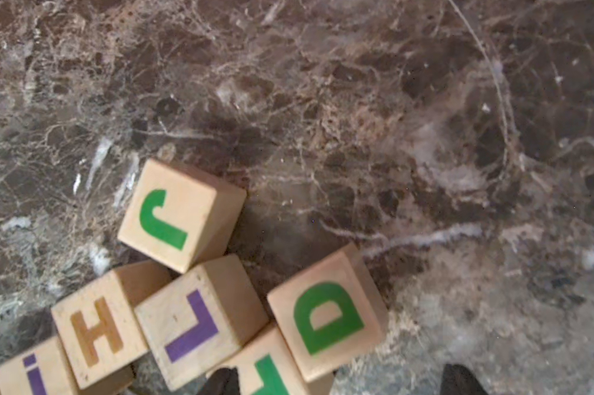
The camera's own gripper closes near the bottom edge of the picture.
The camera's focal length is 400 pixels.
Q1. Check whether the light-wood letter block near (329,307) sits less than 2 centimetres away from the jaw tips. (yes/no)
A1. no

